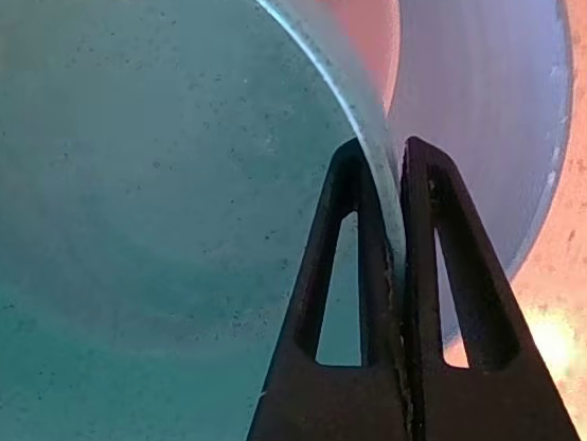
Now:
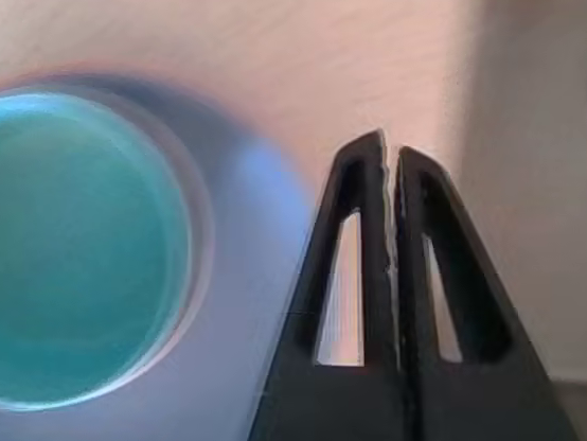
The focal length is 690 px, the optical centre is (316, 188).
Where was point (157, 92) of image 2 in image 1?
out of view
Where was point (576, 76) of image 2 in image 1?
out of view
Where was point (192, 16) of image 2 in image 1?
out of view
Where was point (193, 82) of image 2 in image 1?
out of view
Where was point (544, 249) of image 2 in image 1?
out of view
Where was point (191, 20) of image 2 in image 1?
out of view
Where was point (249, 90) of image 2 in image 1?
out of view
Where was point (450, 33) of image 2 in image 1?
out of view
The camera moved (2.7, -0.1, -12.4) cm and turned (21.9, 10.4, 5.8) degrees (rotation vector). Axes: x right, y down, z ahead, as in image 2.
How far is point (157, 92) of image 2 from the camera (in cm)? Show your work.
Same point in image 1: out of view, so can't triangulate
Depth: about 33.3 cm
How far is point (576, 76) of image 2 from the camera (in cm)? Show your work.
Same point in image 1: out of view, so can't triangulate
Depth: about 60.3 cm
